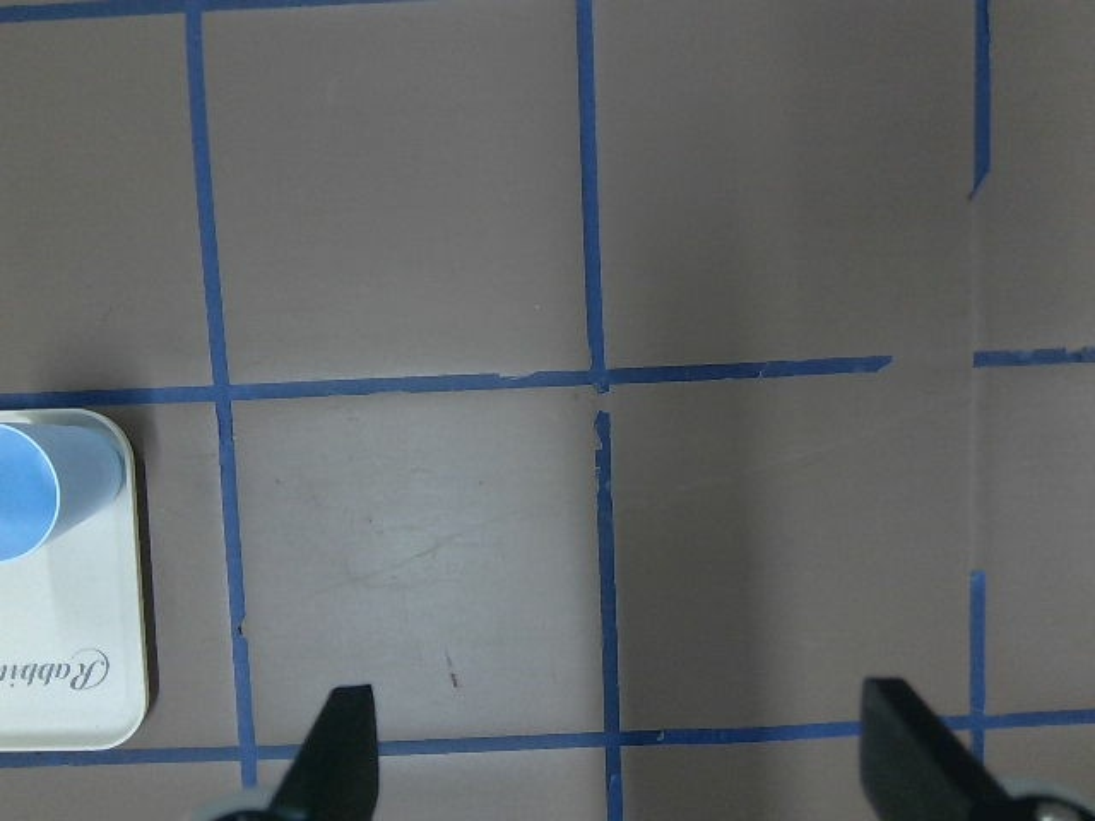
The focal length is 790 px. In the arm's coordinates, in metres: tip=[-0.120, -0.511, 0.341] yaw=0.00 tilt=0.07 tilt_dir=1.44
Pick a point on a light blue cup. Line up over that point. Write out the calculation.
Light blue cup: pixel (59, 469)
Spot straight below the gripper: (571, 481)
Error right in the image ≈ -0.278 m
Error up in the image ≈ 0.022 m
Image right, in the arm's axes = (cos(yaw), sin(yaw)) = (cos(0.00), sin(0.00)) = (1.000, 0.000)
Image up, in the arm's axes = (-sin(yaw), cos(yaw)) = (0.000, 1.000)
Move = error right × image right + error up × image up = -0.278 × (1.000, 0.000) + 0.022 × (0.000, 1.000) = (-0.278, 0.022) m
Goal = tip + move = (-0.120, -0.511) + (-0.278, 0.022) = (-0.398, -0.489) m
Distance to move = √((-0.278)² + 0.022²) = 0.279 m
Lined up before moving (within 0.02 m)? 0.279 ≥ 0.02, so no
